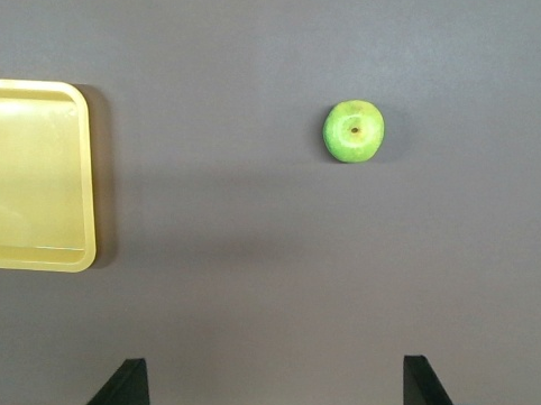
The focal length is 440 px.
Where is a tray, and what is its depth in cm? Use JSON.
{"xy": [11, 171], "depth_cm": 61.1}
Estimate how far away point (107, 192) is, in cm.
61.7
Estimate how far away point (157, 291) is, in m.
0.65
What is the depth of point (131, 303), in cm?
65.4
